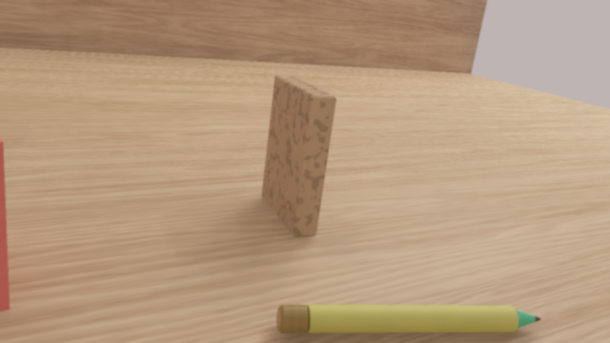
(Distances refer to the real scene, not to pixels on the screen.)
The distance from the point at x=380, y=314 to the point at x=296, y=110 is 0.102 m.
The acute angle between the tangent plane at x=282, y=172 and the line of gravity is 0 degrees.
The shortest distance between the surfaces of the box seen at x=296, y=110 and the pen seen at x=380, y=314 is 0.066 m.
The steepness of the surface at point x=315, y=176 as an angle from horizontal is 90 degrees.
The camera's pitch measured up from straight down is 72 degrees.
